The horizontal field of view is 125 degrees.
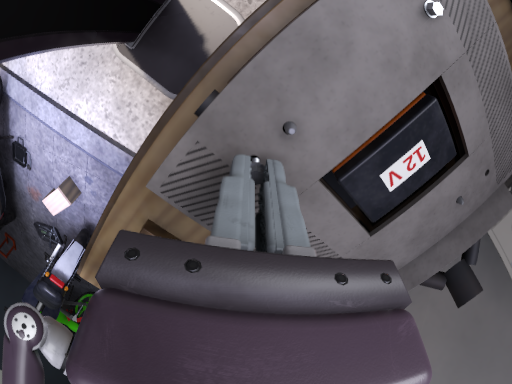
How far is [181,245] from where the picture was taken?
64 millimetres

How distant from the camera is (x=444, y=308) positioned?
1.216ft

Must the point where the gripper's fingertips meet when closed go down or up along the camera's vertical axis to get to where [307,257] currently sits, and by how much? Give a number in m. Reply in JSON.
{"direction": "down", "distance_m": 0.031}

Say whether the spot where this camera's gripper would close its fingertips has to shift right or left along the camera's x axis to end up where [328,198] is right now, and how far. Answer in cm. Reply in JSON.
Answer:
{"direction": "right", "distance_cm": 6.1}

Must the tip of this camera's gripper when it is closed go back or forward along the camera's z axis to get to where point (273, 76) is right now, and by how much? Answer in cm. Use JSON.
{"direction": "back", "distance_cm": 1.8}

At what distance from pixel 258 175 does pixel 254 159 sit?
0.069 ft

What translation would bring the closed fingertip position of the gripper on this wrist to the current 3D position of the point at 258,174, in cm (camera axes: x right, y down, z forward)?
(0.2, 0.0, -0.8)

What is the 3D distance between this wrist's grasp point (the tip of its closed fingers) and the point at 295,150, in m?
0.036

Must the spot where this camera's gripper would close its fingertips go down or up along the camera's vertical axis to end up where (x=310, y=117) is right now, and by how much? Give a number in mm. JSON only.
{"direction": "up", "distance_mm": 40}

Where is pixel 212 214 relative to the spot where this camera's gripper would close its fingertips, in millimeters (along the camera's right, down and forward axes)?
(-36, 30, 43)

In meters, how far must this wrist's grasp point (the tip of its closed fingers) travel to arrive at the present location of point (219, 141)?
0.035

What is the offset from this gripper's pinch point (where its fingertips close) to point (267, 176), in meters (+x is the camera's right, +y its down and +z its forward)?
(0.007, 0.002, -0.021)

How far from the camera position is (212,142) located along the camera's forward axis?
16.0 cm

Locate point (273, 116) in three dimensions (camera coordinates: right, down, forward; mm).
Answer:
(12, -50, 150)

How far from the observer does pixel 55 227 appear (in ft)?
4.865

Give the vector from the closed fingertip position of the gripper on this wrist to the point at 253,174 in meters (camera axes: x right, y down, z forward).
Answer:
(-0.001, 0.000, -0.008)

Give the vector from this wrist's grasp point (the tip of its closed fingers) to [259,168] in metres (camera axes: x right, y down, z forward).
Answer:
(0.003, -0.004, -0.005)

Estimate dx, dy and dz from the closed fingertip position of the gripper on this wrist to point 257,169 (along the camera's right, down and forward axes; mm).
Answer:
(2, -3, -8)
